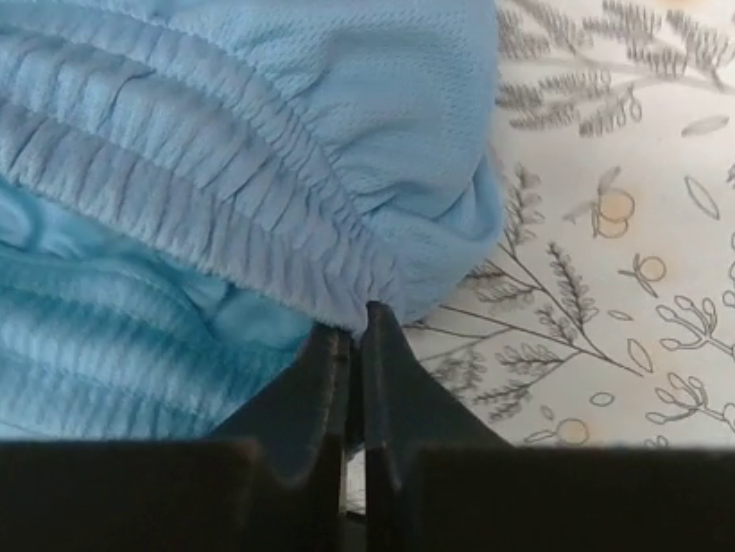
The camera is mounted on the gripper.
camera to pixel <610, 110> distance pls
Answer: about 18.2 centimetres
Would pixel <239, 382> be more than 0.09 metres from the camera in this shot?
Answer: yes
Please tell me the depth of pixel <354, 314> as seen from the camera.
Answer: about 13.8 centimetres
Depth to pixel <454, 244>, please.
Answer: about 16.7 centimetres
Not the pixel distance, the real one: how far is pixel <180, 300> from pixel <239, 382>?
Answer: about 2.6 centimetres
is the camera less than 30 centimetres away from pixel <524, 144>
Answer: yes
